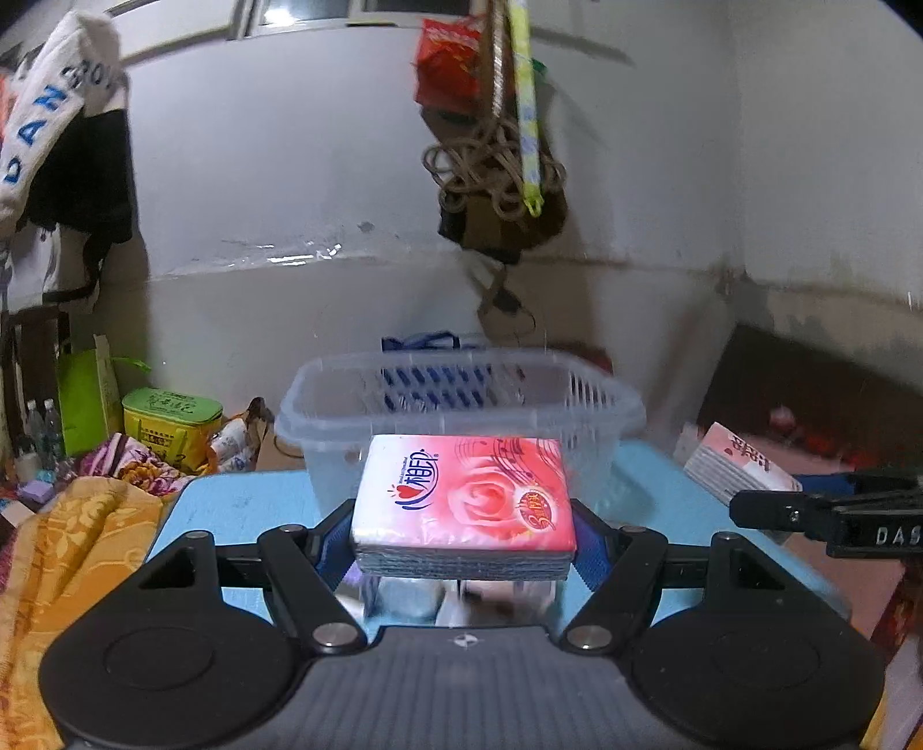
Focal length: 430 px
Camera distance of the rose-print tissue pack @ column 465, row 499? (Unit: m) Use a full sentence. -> The z-distance from the camera to the rose-print tissue pack @ column 465, row 499 is 0.130 metres.
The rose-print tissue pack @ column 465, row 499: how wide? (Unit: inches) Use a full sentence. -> The width across the rose-print tissue pack @ column 465, row 499 works out to 2.6 inches.
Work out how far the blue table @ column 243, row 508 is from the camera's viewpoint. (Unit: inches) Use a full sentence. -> In this image, the depth of the blue table @ column 243, row 508 is roughly 15.2 inches.
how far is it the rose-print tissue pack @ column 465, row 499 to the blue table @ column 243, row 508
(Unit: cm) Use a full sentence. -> The distance of the rose-print tissue pack @ column 465, row 499 from the blue table @ column 243, row 508 is about 34.4 centimetres.
